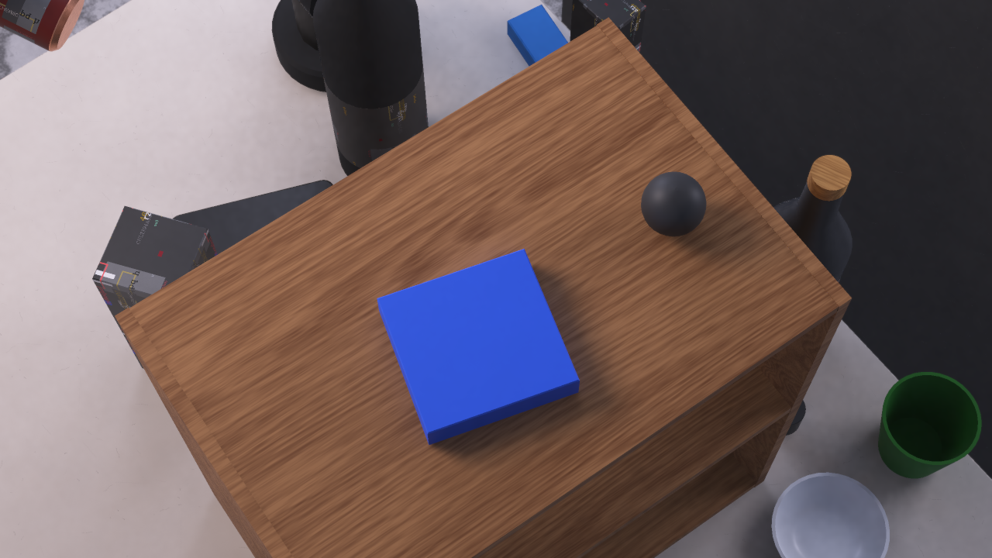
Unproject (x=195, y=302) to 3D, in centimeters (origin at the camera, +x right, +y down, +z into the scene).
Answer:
(-19.7, 1.5, 106.3)

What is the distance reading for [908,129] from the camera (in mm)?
1718

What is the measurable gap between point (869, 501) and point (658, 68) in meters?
0.898

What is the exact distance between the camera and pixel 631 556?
1385 millimetres

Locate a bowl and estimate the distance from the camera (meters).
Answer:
(829,519), 1.404 meters

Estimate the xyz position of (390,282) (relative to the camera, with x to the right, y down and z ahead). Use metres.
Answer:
(-0.069, 0.002, 1.068)

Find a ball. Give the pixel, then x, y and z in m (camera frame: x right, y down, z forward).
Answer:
(673, 204), at (0.115, -0.048, 1.046)

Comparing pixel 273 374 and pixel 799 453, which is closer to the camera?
pixel 273 374

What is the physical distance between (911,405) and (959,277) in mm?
432

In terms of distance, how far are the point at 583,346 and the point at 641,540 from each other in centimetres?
39.3

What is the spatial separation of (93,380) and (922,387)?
73.5 centimetres

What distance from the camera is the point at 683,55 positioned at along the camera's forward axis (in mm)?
2065

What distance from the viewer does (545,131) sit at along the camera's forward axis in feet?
3.658

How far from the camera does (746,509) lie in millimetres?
1413

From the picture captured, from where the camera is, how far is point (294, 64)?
1.564 meters

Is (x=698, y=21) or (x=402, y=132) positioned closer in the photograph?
(x=402, y=132)

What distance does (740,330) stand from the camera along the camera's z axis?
1.053 meters

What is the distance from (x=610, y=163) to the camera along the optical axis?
1.104 m

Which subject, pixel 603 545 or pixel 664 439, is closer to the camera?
pixel 664 439
